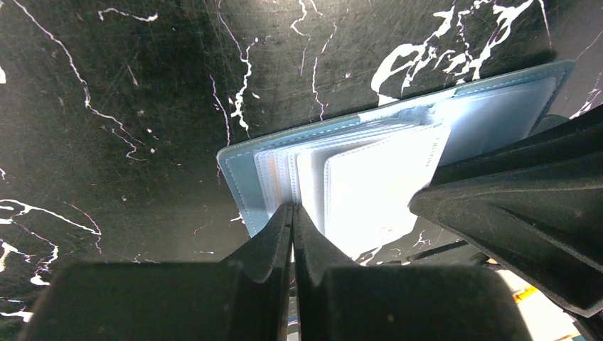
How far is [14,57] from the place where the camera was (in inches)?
2.94

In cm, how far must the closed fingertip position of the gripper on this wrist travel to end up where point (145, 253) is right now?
7.8

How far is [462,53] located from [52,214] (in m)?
0.169

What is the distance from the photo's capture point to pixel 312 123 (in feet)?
0.397

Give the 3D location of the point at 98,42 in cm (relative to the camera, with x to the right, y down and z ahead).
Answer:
(-5.0, -3.4, 7.8)

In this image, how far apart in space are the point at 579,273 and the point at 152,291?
0.556 feet

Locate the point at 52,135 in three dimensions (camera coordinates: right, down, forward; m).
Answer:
(-0.074, -0.012, 0.093)

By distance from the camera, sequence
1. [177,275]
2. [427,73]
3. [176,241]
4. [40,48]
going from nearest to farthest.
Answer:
[177,275] < [40,48] < [427,73] < [176,241]

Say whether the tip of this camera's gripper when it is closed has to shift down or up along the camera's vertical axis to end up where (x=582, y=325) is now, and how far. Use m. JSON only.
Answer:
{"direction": "down", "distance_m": 0.142}

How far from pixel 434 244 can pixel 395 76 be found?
0.216 meters

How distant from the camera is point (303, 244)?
0.302 feet

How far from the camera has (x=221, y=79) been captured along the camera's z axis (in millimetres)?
95

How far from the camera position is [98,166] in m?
0.107

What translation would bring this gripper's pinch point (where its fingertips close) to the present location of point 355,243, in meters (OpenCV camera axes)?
(0.039, 0.025, 0.038)

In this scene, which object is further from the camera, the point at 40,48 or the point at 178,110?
the point at 178,110

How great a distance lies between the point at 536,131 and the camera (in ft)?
0.519

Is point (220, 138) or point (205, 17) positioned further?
point (220, 138)

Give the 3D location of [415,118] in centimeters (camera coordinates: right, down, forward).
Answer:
(5.1, -2.3, 13.0)

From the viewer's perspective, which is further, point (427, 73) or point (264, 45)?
point (427, 73)

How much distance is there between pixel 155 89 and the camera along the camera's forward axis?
0.092m

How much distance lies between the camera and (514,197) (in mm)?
129

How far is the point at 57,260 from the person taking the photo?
0.139m

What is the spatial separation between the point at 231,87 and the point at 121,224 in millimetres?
83

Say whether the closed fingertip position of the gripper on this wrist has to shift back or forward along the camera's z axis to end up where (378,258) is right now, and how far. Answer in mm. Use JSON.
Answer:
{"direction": "forward", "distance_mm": 122}

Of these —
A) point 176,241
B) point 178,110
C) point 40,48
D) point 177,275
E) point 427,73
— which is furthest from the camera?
point 176,241

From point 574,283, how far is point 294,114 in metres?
0.139

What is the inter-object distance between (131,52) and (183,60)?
1.3 cm
